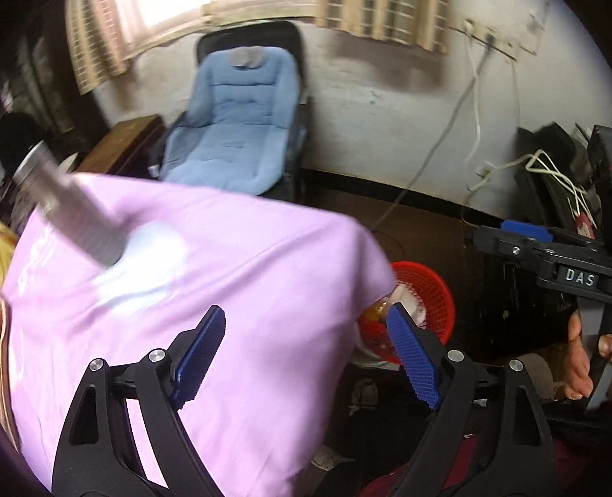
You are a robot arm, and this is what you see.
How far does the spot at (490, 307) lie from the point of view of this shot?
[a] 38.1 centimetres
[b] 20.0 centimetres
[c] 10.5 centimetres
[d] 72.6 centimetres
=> [d] 72.6 centimetres
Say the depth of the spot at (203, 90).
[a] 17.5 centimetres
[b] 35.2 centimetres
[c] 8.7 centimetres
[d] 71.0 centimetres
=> [d] 71.0 centimetres
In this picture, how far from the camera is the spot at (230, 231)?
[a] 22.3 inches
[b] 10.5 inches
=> [b] 10.5 inches
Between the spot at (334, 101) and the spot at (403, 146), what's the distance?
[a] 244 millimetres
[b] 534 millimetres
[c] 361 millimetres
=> [c] 361 millimetres
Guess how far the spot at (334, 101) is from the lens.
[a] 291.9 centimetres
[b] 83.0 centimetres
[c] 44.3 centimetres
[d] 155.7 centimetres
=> [b] 83.0 centimetres
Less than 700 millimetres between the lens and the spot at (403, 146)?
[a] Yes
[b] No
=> [b] No
